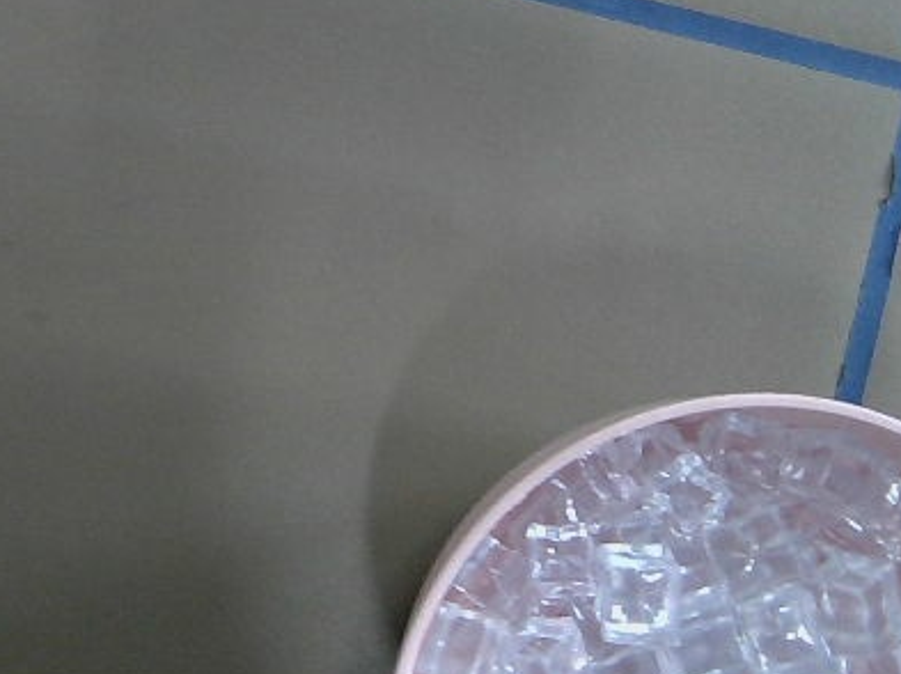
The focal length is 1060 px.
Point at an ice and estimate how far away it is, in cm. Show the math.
Location: (638, 578)
Edges: (636, 544), (636, 638)
Span in pixels = 638 - 544 = 94 px
True span ~ 2.7 cm
Depth = focal length * true span / span in pixels = 1060 * 2.7 / 94 = 30.4 cm
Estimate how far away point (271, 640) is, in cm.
37.8
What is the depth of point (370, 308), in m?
0.380
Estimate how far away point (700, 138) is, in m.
0.385
